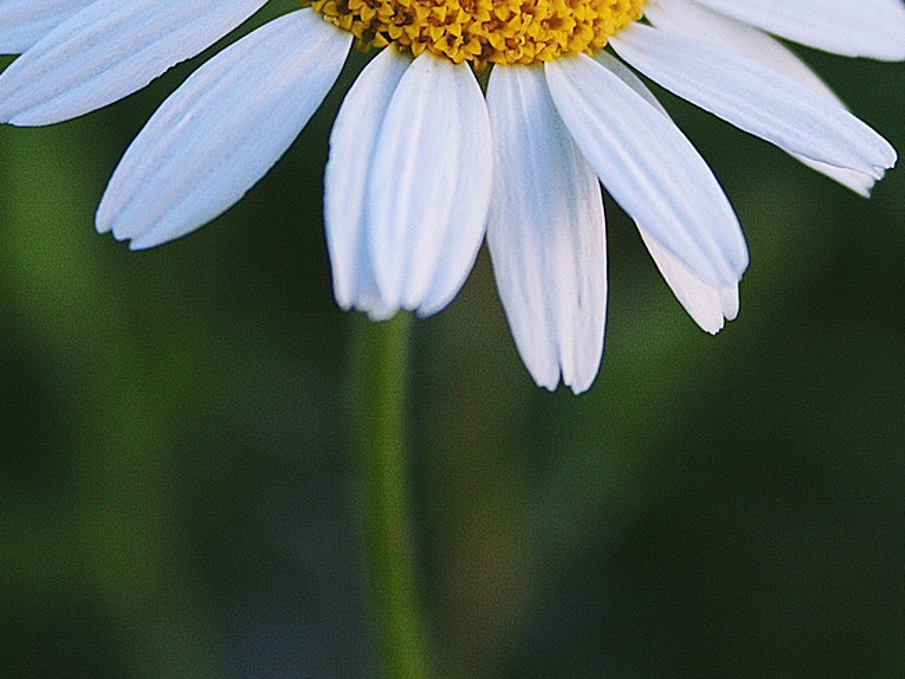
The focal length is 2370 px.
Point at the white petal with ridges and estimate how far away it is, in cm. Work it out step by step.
Pixel: (547, 233)
Endpoints: (518, 67), (575, 390)
Size in pixels = √((575 - 518)² + (390 - 67)²) = 328 px
Physical size ≈ 1.1 cm
Depth = focal length · physical size / size in pixels = 2370 · 1.1 / 328 = 7.9 cm
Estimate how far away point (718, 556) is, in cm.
14.1
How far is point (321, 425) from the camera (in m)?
0.150
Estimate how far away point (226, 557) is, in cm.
15.1
